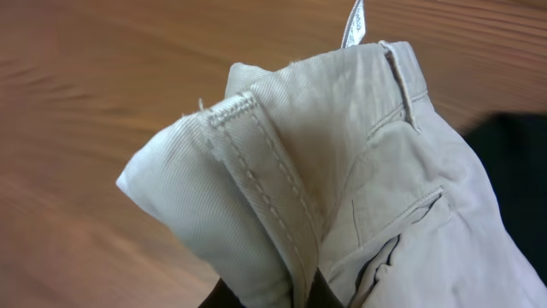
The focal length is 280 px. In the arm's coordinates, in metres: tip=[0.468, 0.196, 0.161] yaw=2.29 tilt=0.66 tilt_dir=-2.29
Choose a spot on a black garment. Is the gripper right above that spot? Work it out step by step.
Black garment: pixel (508, 139)
Spot straight below the gripper: (289, 230)
Gap right in the picture ≈ 0.197 m
Gap up in the picture ≈ 0.080 m
Picture right, in the arm's axes = (cos(yaw), sin(yaw)) = (cos(2.29), sin(2.29)) = (-0.659, 0.752)
Picture up, in the arm's axes = (-sin(yaw), cos(yaw)) = (-0.752, -0.659)
Move = gap right · picture right + gap up · picture up = 0.197 · (-0.659, 0.752) + 0.080 · (-0.752, -0.659) = (-0.190, 0.095) m
Goal = tip + move = (0.468, 0.196) + (-0.190, 0.095) = (0.278, 0.291) m
Distance to move = √((-0.190)² + 0.095²) = 0.212 m
Lined up (within 0.02 m)? 0.212 ≥ 0.02, so no
